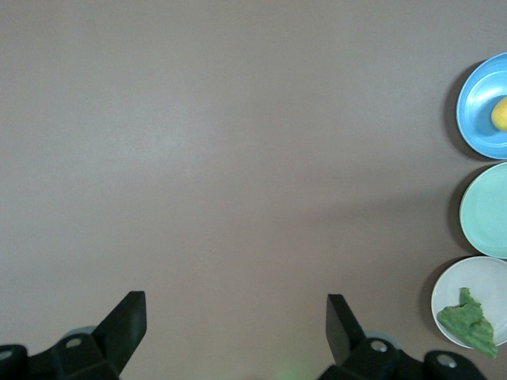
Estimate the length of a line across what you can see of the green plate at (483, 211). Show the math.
True size ≈ 16.5 cm
Edges: (483, 172), (483, 252)
Size in the image = 252 - 172 = 80 px
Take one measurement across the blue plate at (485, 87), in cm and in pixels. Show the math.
True size ≈ 16.8 cm
Edges: (481, 63), (481, 153)
Size in the image = 153 - 63 = 90 px
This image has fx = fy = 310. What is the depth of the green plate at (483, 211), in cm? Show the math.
Distance = focal length * true size / size in the image = 310 * 16.5 / 80 = 63.9 cm
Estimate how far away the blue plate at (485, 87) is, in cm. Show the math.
Distance = focal length * true size / size in the image = 310 * 16.8 / 90 = 57.9 cm
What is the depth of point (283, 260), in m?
0.654
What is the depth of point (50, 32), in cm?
59.5
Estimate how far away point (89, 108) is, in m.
0.615
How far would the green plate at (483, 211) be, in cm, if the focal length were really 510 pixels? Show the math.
Distance = focal length * true size / size in the image = 510 * 16.5 / 80 = 105.2 cm
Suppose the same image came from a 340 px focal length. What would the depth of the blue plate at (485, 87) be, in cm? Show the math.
Distance = focal length * true size / size in the image = 340 * 16.8 / 90 = 63.5 cm
